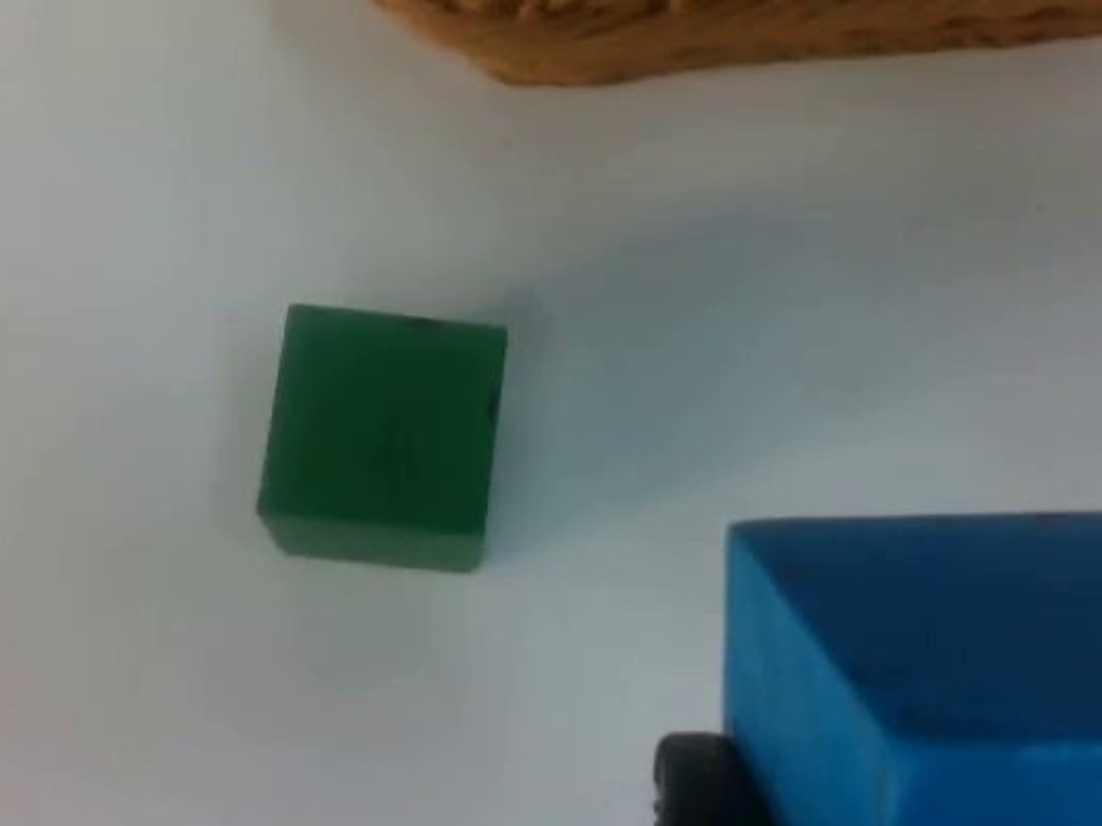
Q: Distance of the green cube at column 384, row 438 from the lens?
A) 116 mm B) 180 mm C) 278 mm
A: C
Q: What's the green cube at column 384, row 438's width?
A) 23 mm B) 49 mm C) 16 mm D) 34 mm
A: B
Q: Estimate the distance that separates the green cube at column 384, row 438 and the blue cube at column 961, row 719.
A) 359 mm B) 210 mm C) 72 mm D) 124 mm
A: B
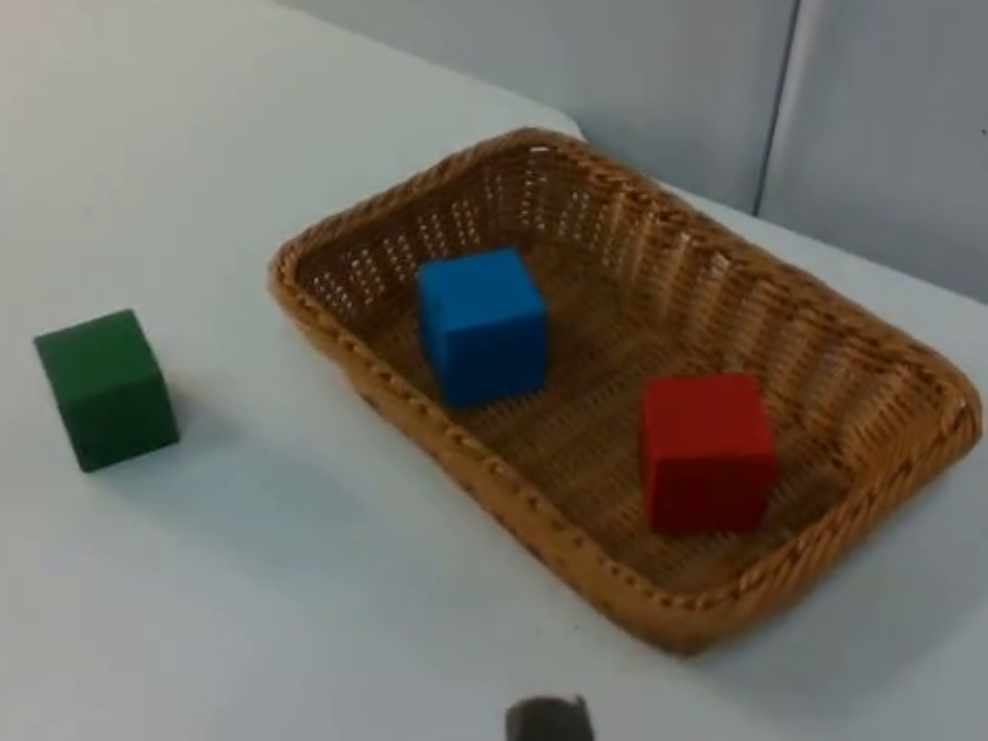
Q: Distance of the red cube at column 706, row 455 from the lens?
A) 262 mm B) 66 mm C) 132 mm D) 521 mm
A: D
Q: Estimate the distance that separates the red cube at column 706, row 455 and the basket at column 777, row 595.
A) 72 mm B) 138 mm
A: A
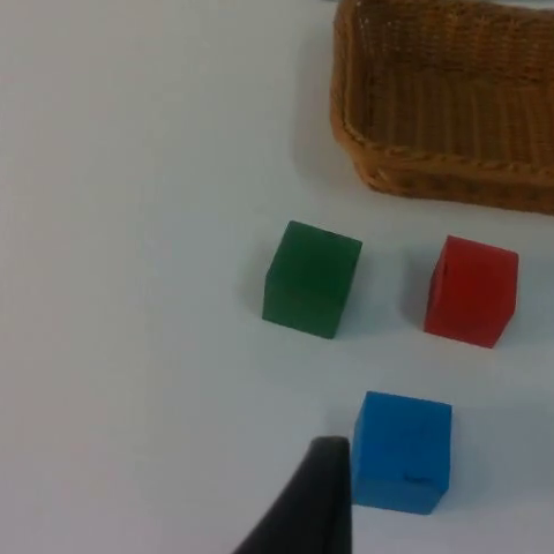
Q: Distance of the green cube at column 311, row 278 from the lens?
A) 922 mm B) 432 mm
A: B
Q: Estimate the distance that separates the green cube at column 311, row 278 and the blue cube at column 401, row 451.
A) 119 mm B) 83 mm
A: A
